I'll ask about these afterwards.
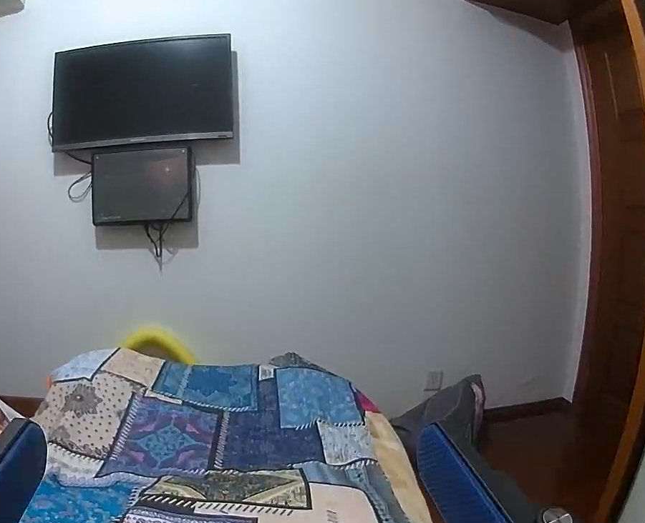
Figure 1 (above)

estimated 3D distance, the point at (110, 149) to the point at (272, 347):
1.03 m
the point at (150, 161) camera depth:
1.54 m
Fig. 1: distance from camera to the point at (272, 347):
1.77 m
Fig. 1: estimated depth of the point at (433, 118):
1.82 m
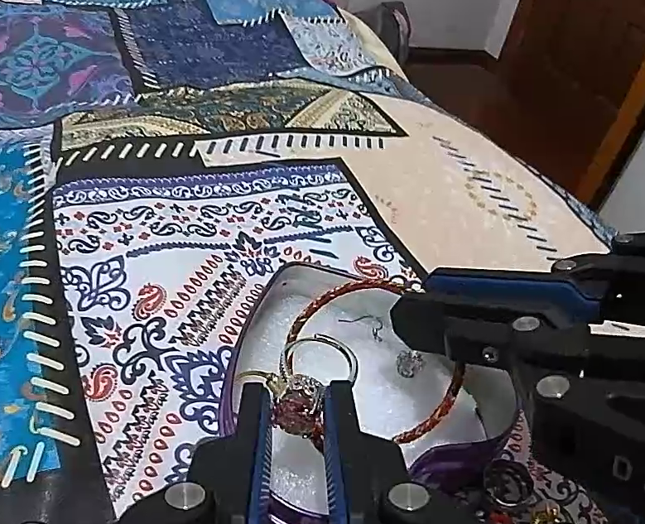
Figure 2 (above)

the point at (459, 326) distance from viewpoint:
0.13 m
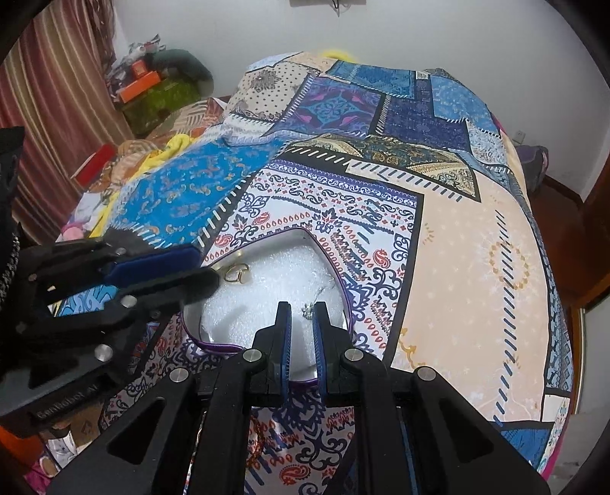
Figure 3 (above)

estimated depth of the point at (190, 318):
0.13 m
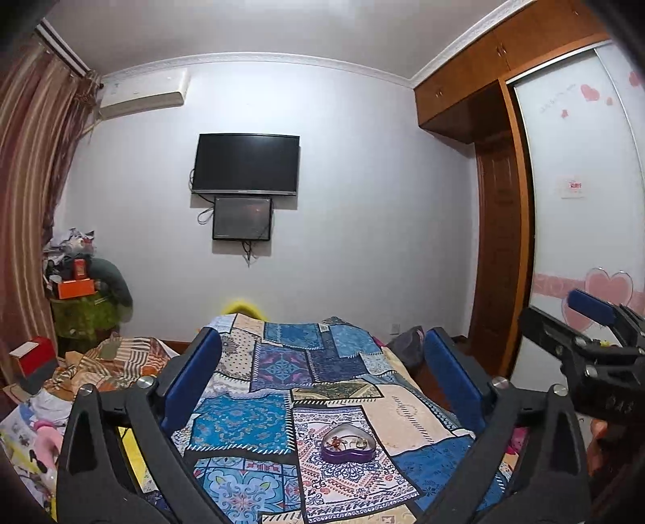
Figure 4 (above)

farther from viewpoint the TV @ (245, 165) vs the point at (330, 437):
The TV @ (245, 165)
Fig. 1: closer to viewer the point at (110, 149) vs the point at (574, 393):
The point at (110, 149)
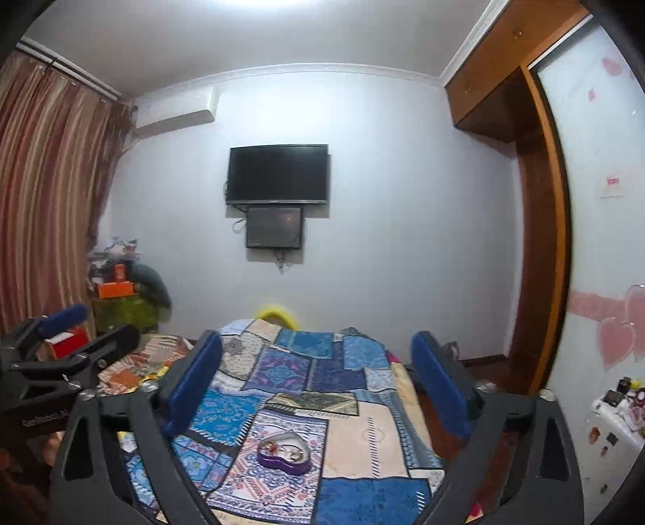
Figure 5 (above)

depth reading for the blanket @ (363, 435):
0.46 m
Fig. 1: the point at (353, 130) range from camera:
1.76 m
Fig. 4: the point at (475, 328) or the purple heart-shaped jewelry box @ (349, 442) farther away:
The point at (475, 328)
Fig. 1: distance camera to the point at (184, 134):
1.56 m
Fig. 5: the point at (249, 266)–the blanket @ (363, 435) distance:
1.49 m
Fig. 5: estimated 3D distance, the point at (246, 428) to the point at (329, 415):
0.21 m
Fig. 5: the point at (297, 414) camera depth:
0.53 m
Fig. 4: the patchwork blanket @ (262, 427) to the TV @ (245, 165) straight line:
1.53 m
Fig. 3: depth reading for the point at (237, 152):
0.32 m
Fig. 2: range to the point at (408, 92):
0.55 m
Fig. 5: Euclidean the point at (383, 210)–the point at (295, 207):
0.62 m
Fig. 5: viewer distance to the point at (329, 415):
0.54 m
